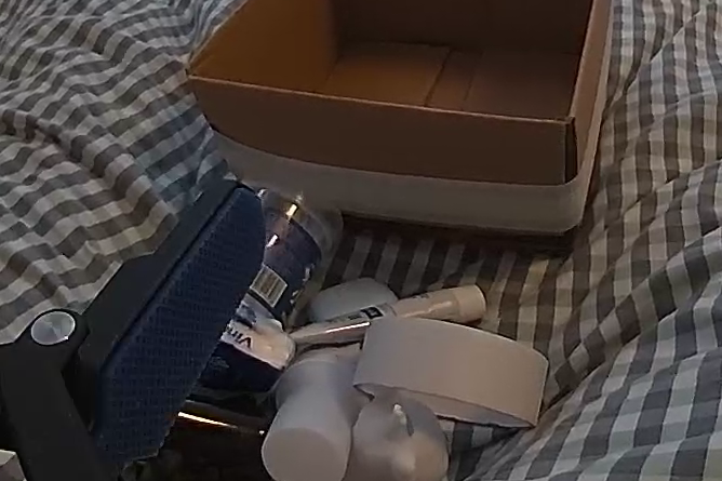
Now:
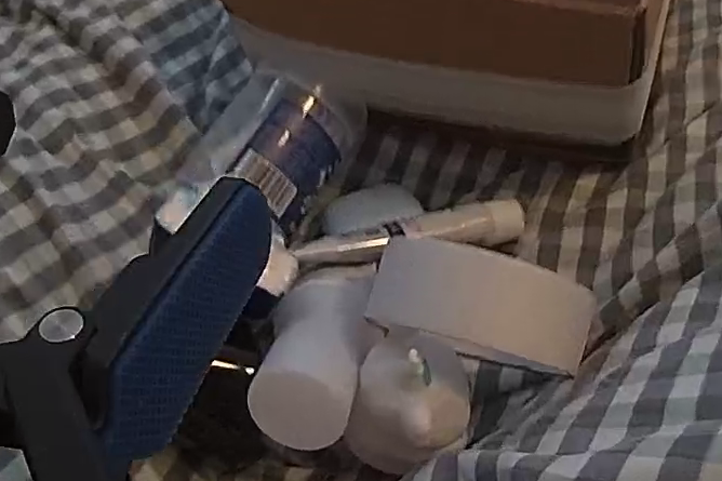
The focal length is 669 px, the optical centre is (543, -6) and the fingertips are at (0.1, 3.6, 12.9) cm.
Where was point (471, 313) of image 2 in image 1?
[445, 375]
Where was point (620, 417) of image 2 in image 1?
[574, 450]
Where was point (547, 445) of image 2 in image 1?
[516, 475]
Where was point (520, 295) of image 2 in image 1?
[485, 359]
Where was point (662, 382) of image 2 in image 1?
[606, 420]
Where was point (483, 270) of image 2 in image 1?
[453, 339]
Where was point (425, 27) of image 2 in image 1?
[388, 142]
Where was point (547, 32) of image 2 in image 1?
[492, 142]
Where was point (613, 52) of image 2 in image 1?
[550, 156]
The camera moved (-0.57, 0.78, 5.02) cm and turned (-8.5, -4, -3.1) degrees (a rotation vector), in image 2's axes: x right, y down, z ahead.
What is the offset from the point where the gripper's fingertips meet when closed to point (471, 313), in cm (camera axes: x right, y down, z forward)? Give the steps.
Match in image 1: (445, 375)
Lens distortion: too large to triangulate
Depth by eye ≈ 20.0 cm
Right of the camera ≈ -2.4 cm
Down from the camera ≈ 10.4 cm
Offset = (right, down, depth) - fingertips = (-2.4, 10.4, 20.0) - (0.1, 3.6, 12.9) = (-2.5, 6.8, 7.1) cm
Between the fingers? no
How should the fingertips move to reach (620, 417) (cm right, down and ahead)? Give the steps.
Match in image 1: (574, 450)
Lens distortion: too large to triangulate
Depth by eye ≈ 16.1 cm
Right of the camera ≈ 2.2 cm
Down from the camera ≈ 12.0 cm
Offset = (right, down, depth) - fingertips = (2.2, 12.0, 16.1) - (0.1, 3.6, 12.9) = (2.1, 8.4, 3.2) cm
Between the fingers? no
